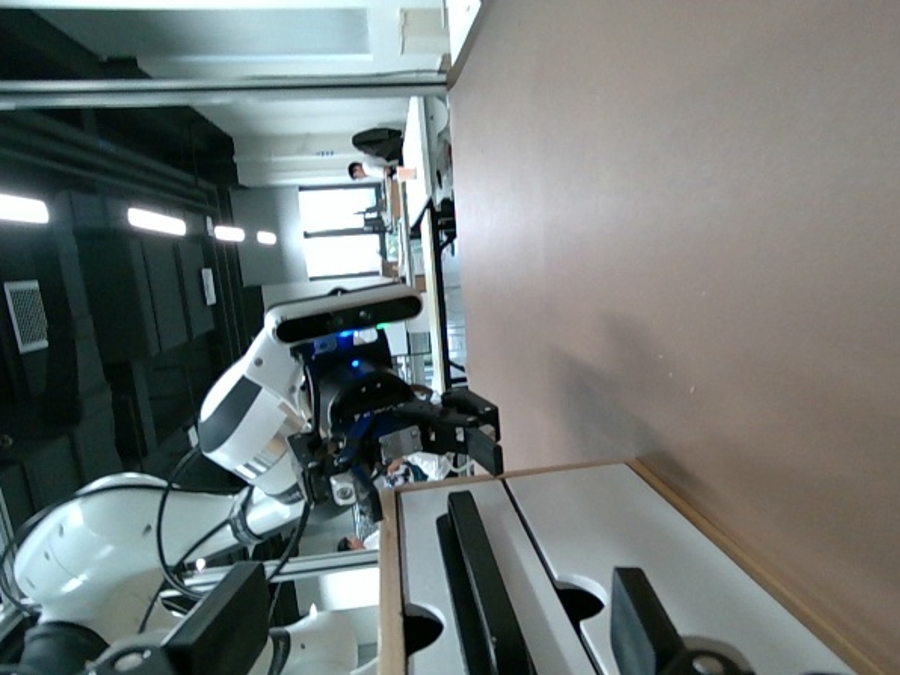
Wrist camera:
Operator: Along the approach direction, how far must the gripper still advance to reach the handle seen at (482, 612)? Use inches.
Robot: Approximately 2.6in.
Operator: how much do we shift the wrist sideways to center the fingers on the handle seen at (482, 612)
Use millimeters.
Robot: 11mm to the right, more or less.
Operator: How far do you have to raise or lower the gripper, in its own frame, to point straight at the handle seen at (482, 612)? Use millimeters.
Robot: Move the gripper 48mm down.
